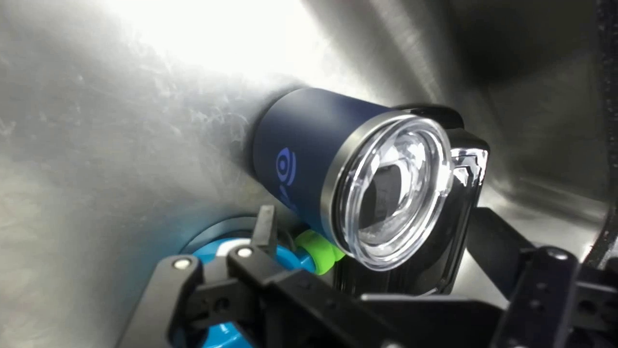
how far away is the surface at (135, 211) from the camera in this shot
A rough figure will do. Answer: about 9in
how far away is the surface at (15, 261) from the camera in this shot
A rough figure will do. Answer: about 8in
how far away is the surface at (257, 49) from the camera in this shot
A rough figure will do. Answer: about 9in
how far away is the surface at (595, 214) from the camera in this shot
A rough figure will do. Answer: about 15in
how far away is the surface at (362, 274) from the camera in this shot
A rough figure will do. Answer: about 12in
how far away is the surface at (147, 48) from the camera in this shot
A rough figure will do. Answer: about 8in
